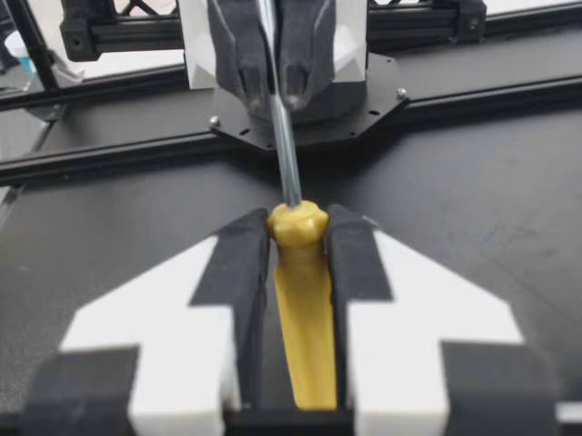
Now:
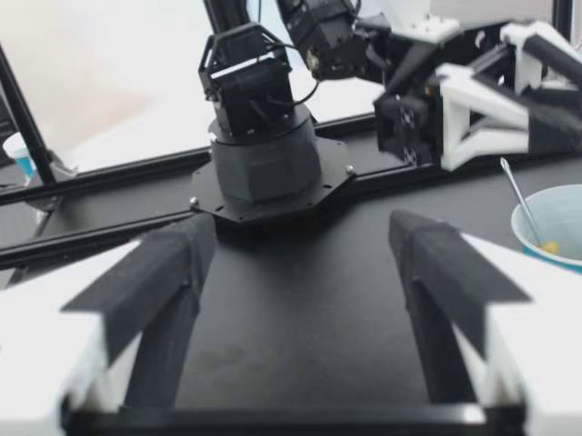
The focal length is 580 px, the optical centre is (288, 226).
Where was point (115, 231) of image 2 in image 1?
[123, 150]
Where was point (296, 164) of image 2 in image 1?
[339, 84]
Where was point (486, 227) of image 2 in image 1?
[565, 175]
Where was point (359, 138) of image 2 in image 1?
[410, 55]
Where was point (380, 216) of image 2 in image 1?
[432, 151]
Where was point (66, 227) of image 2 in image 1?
[70, 141]
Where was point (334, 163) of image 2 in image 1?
[383, 84]
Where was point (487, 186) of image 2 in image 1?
[567, 123]
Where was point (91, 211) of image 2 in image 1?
[99, 123]
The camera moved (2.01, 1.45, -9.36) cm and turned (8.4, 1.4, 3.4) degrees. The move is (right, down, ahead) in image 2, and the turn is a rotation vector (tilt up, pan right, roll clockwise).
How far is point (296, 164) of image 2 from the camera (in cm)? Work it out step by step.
Match in image 1: (339, 84)
Lens distortion: small
Without the rotation = (339, 84) rotated by (-8.4, -1.4, -3.4) degrees = (318, 169)
Parallax in x = 318 - 296 = 22 px
Pixels from centre = 318 - 288 = 30 px
Depth = (focal length × move right - pixels from centre × move ahead) / parallax = (580 × 2.01 - 30 × (-9.36)) / 22 = (1165.8 - (-280.8)) / 22 = 1446.6 / 22 = 65.8 cm
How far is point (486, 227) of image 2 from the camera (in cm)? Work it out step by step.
Match in image 1: (565, 175)
Lens distortion: small
Without the rotation = (565, 175) rotated by (-8.4, -1.4, -3.4) degrees = (546, 245)
Parallax in x = 546 - 486 = 60 px
Pixels from centre = 546 - 288 = 258 px
Depth = (focal length × move right - pixels from centre × move ahead) / parallax = (580 × 2.01 - 258 × (-9.36)) / 60 = (1165.8 - (-2414.88)) / 60 = 3580.68 / 60 = 59.7 cm
